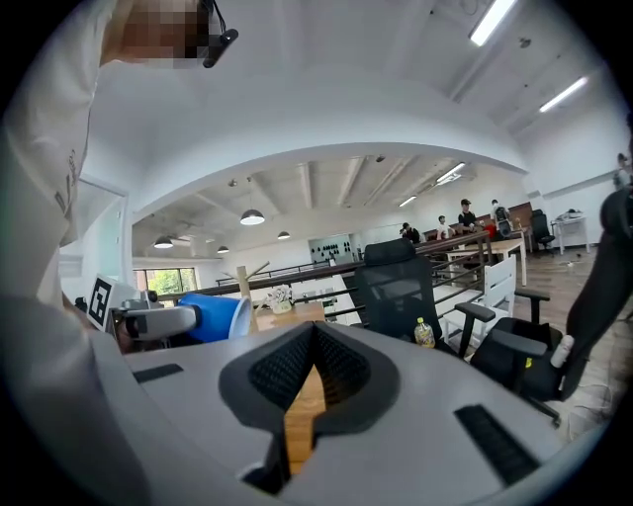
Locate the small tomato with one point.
The camera can't see the small tomato from here.

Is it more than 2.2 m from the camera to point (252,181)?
Yes.

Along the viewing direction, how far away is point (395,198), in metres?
~5.68 m.

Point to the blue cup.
(214,317)

